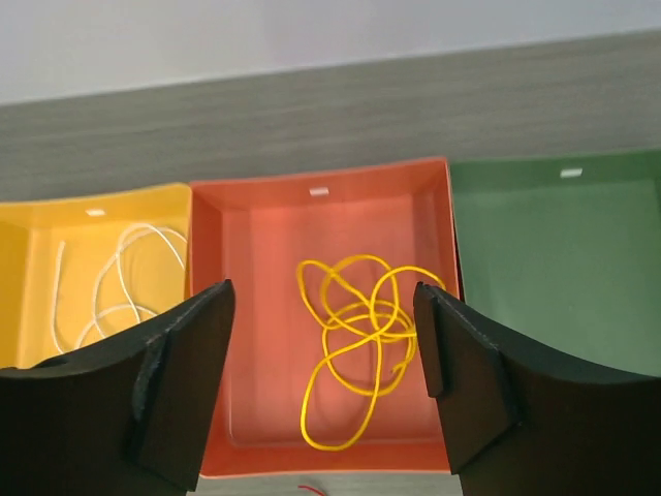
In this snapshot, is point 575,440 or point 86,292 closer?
point 575,440

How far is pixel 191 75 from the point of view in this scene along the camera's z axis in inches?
14.95

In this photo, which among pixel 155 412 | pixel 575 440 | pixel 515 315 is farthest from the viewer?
pixel 515 315

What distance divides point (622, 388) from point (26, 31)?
16.91 inches

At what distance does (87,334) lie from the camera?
13.41 inches

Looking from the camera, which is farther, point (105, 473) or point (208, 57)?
point (208, 57)

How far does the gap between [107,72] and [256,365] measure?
0.30 m

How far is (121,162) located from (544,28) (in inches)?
15.50

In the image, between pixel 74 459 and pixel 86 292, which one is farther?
pixel 86 292

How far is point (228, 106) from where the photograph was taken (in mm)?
375

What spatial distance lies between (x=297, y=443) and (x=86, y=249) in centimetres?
24.8

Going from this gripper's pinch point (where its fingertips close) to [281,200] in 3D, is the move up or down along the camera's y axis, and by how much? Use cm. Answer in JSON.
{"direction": "up", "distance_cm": 5.5}

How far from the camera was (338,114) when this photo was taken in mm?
361

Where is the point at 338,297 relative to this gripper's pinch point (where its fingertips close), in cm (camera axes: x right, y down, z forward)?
(0.8, 2.2, 17.6)

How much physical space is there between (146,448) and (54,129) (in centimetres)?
41.7

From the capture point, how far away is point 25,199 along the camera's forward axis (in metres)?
0.38

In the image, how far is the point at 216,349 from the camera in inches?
5.06

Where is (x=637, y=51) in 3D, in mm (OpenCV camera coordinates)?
(262, -168, 343)

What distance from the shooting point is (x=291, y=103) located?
1.209 ft

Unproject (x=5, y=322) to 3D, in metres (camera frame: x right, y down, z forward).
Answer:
(-0.271, 0.062, 0.332)

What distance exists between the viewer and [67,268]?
1.165 ft

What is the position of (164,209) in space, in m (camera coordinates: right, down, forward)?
(-0.137, -0.031, 0.330)

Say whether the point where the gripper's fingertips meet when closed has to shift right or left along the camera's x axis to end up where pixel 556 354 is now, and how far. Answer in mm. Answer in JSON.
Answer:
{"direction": "right", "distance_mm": 49}

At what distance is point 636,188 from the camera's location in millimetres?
316

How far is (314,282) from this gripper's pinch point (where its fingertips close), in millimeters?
181

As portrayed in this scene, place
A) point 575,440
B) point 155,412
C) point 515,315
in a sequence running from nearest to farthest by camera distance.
point 575,440
point 155,412
point 515,315
